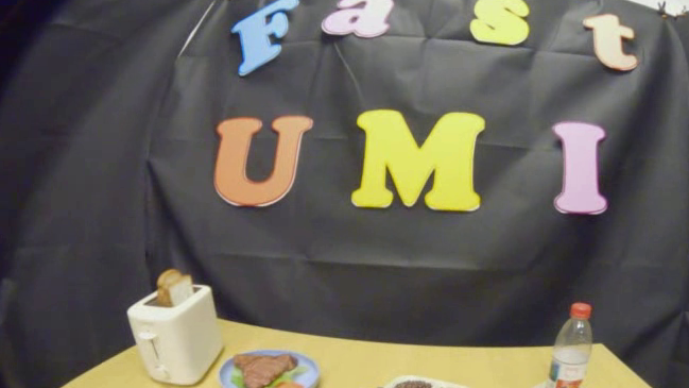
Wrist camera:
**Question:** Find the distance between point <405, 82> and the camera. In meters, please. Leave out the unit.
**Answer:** 1.01

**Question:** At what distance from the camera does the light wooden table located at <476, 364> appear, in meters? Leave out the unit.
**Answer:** 0.60

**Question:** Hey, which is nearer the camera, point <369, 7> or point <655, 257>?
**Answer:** point <655, 257>

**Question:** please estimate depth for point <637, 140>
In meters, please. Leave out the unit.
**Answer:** 0.82

